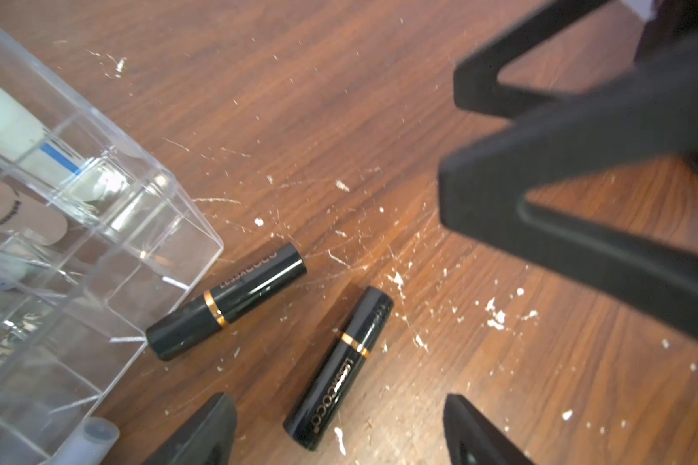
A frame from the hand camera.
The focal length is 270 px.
the black lipstick located at (x=229, y=301) distance (gripper tips)	70 millimetres
